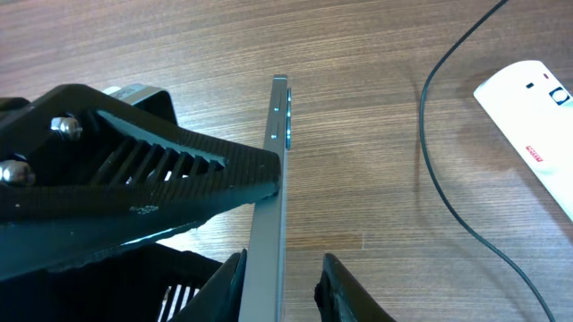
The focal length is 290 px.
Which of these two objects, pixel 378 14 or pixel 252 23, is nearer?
pixel 378 14

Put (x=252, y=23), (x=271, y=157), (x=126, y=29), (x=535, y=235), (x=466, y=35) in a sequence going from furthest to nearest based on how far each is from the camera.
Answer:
1. (x=126, y=29)
2. (x=252, y=23)
3. (x=466, y=35)
4. (x=535, y=235)
5. (x=271, y=157)

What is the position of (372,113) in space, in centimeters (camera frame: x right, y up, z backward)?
(10.2, 5.5, -33.6)

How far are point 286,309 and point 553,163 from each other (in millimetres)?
292

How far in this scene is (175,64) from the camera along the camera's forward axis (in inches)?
15.22

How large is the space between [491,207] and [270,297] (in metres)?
0.322

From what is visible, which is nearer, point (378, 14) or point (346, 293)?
point (346, 293)

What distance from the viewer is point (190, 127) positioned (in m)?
0.369

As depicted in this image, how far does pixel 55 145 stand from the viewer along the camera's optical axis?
3.22 inches

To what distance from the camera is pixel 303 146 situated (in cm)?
34.2

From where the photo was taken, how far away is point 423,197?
0.313 meters

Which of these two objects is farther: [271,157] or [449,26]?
[449,26]

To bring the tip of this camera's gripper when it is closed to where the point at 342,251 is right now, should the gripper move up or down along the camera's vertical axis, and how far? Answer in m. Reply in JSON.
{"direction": "down", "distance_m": 0.065}

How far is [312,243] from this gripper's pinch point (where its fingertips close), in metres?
0.238

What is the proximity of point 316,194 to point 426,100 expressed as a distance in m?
0.165

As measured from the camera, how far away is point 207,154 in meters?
0.090

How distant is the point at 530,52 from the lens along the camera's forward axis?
12.57 inches

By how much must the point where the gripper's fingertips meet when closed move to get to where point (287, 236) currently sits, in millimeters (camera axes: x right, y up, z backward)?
(5, -52, -234)

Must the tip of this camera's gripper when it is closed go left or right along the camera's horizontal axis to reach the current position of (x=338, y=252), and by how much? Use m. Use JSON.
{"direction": "right", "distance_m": 0.061}

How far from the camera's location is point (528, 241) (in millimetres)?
291

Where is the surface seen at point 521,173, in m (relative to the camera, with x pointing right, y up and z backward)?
(0.250, -0.013, -0.302)

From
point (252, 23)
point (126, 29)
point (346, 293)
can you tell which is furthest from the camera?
point (126, 29)

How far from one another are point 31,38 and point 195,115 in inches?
11.90

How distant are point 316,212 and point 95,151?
0.262 m

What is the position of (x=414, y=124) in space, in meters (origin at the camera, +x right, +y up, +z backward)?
(0.148, 0.040, -0.326)

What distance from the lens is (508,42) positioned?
12.77 inches

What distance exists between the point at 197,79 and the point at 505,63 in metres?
0.365
